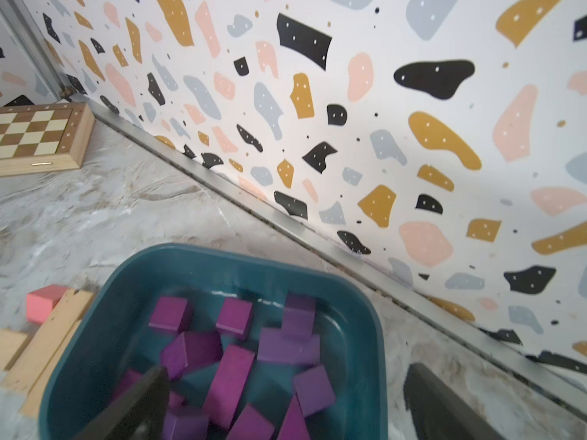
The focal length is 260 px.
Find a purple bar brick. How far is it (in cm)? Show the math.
Position in the image: (230, 377)
Edge pixels: (212, 381), (242, 391)
Span in pixels = sqrt((242 - 212)**2 + (391 - 381)**2) = 32 px
Real span ~ 2.8 cm
Depth = focal length * real span / span in pixels = 260 * 2.8 / 32 = 22.8 cm
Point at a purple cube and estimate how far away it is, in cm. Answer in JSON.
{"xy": [249, 437], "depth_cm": 20.3}
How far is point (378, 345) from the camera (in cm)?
21.6
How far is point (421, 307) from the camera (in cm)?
32.3
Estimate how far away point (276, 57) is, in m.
0.246
